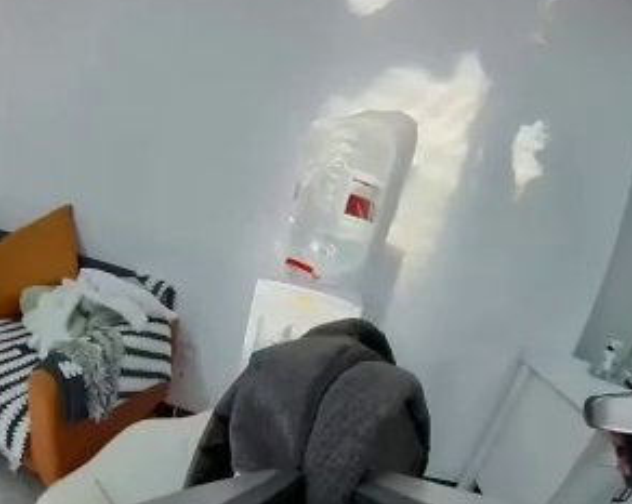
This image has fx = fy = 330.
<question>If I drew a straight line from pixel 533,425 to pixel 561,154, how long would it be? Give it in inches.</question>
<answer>39.6</answer>
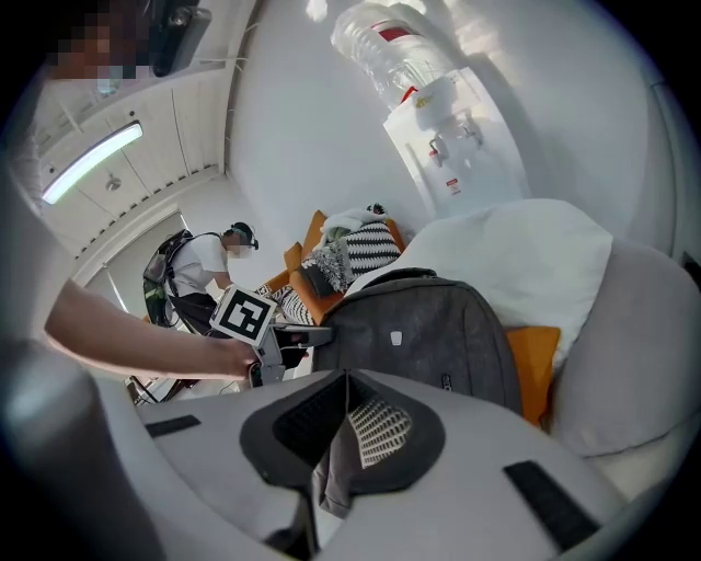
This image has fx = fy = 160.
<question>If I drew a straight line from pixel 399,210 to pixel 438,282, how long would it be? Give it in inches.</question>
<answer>29.3</answer>
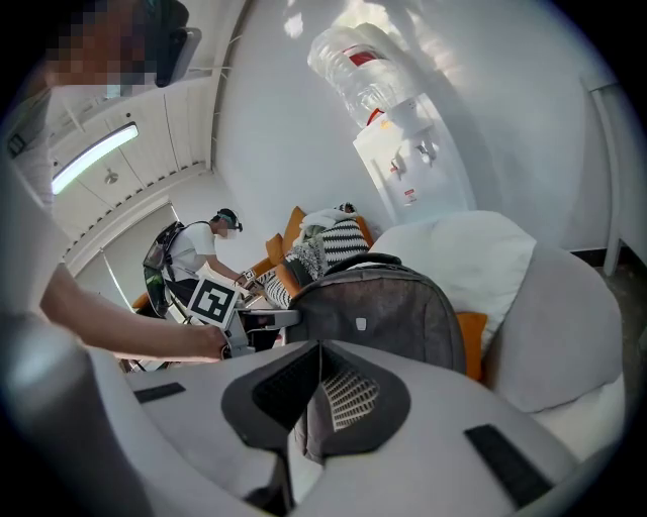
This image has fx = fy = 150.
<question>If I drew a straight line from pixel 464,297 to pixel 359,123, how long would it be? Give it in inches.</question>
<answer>28.1</answer>
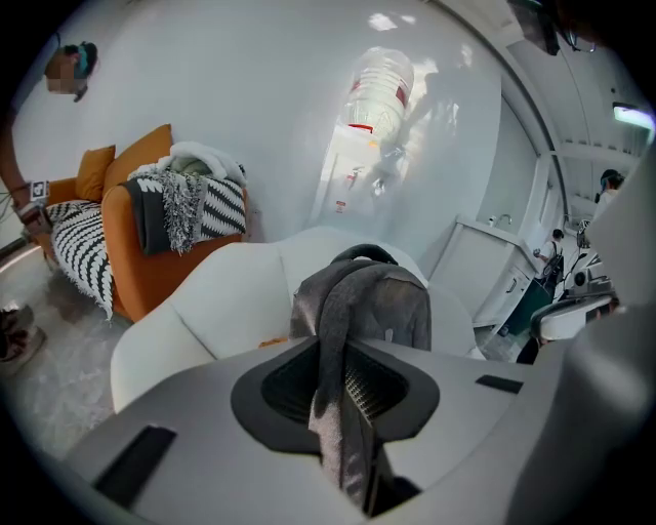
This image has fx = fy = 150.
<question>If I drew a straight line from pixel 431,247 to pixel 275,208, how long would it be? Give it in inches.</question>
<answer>42.1</answer>
